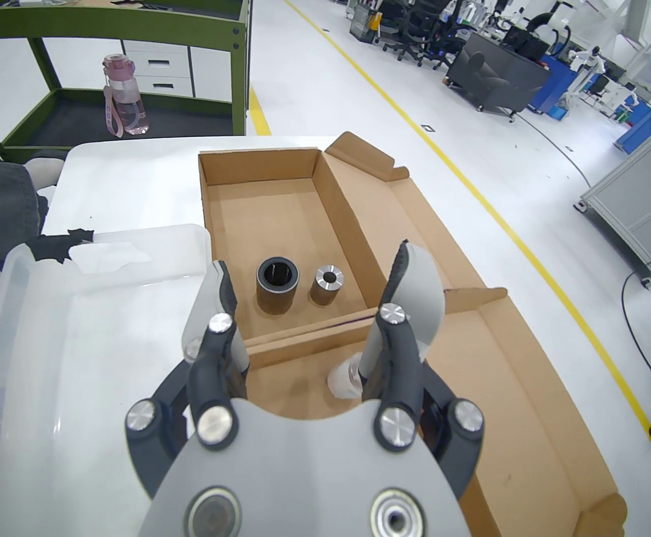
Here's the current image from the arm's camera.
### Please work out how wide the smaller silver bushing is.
Approximately 3.7 centimetres

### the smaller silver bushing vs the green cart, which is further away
The green cart

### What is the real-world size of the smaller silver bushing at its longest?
Approximately 6.2 centimetres

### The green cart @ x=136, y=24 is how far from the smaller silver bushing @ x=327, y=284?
Approximately 62.0 centimetres

